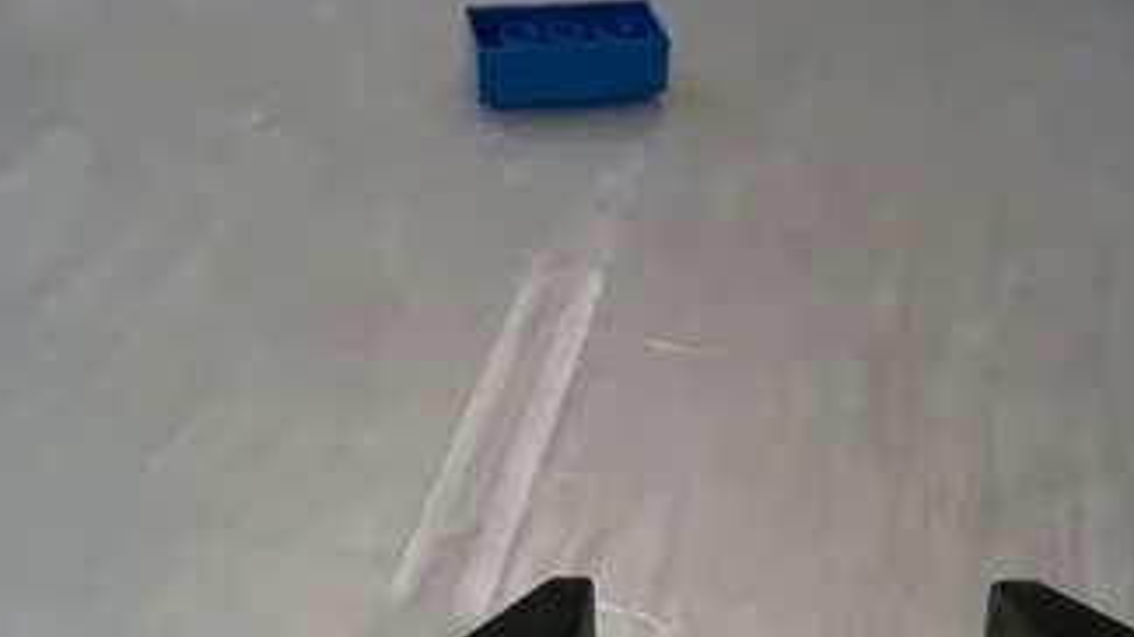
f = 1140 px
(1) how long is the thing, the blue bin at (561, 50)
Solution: It measures roughly 6.4 cm.
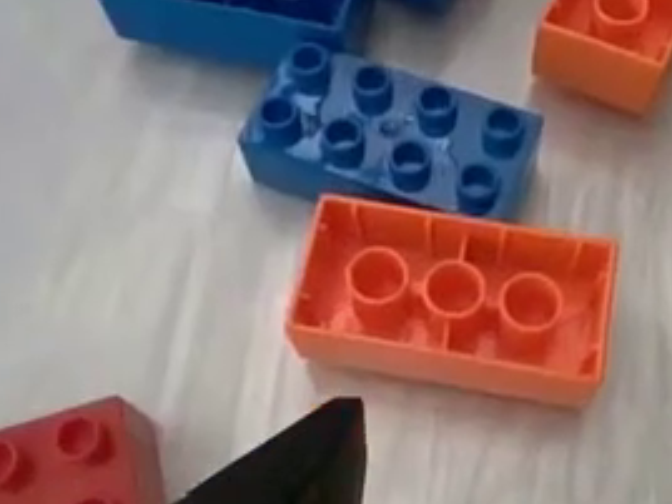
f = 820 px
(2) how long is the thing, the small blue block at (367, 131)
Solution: It measures roughly 6.3 cm.
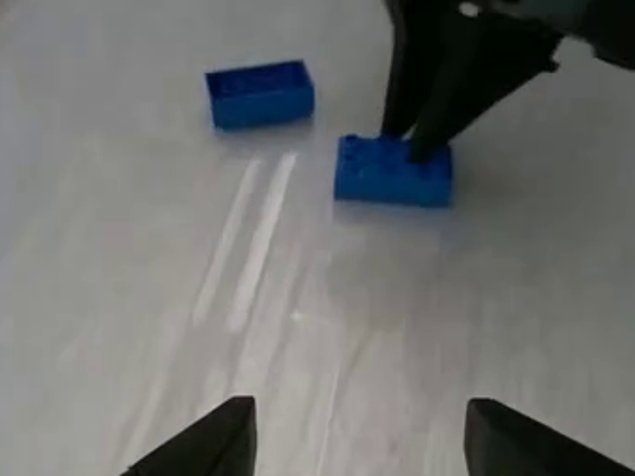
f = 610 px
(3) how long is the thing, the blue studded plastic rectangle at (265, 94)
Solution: It measures roughly 6.3 cm.
